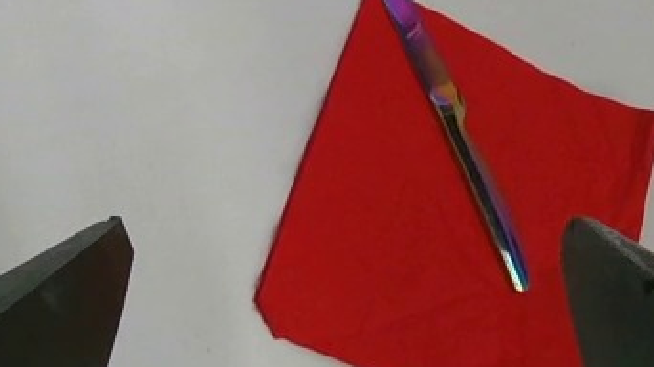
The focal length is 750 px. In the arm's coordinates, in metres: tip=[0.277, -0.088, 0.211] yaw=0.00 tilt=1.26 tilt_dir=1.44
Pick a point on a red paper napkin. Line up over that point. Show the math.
Red paper napkin: pixel (392, 280)
Going straight down, the gripper lands at: (186, 339)
Error right in the image: about 0.099 m
Error up in the image: about 0.032 m
Image right, in the arm's axes = (cos(yaw), sin(yaw)) = (cos(0.00), sin(0.00)) = (1.000, 0.000)
Image up, in the arm's axes = (-sin(yaw), cos(yaw)) = (0.000, 1.000)
Move = error right * image right + error up * image up = 0.099 * (1.000, 0.000) + 0.032 * (0.000, 1.000) = (0.099, 0.032) m
Goal = tip + move = (0.277, -0.088) + (0.099, 0.032) = (0.376, -0.056) m
Distance to move = sqrt(0.099^2 + 0.032^2) = 0.104 m
Already lined up (within 0.02 m)? 0.104 >= 0.02, so no
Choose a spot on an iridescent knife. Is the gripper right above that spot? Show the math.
Iridescent knife: pixel (444, 121)
Going straight down, the gripper lands at: (186, 339)
Error right in the image: about 0.130 m
Error up in the image: about 0.119 m
Image right, in the arm's axes = (cos(yaw), sin(yaw)) = (cos(0.00), sin(0.00)) = (1.000, 0.000)
Image up, in the arm's axes = (-sin(yaw), cos(yaw)) = (0.000, 1.000)
Move = error right * image right + error up * image up = 0.130 * (1.000, 0.000) + 0.119 * (0.000, 1.000) = (0.130, 0.119) m
Goal = tip + move = (0.277, -0.088) + (0.130, 0.119) = (0.407, 0.031) m
Distance to move = sqrt(0.130^2 + 0.119^2) = 0.176 m
Lined up (within 0.02 m)? 0.176 >= 0.02, so no
